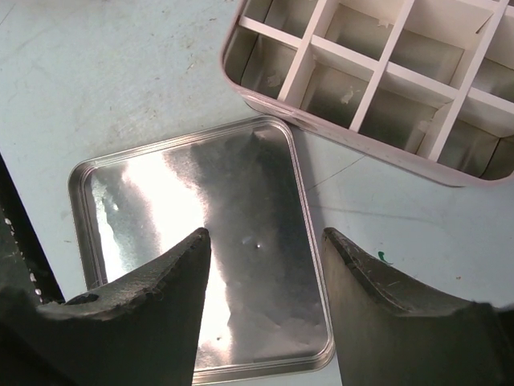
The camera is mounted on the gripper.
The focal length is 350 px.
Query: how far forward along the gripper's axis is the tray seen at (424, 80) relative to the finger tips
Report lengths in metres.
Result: 0.089
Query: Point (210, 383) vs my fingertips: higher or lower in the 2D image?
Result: Lower
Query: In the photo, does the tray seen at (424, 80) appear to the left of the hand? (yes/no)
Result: No
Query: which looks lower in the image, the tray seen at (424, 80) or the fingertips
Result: The fingertips
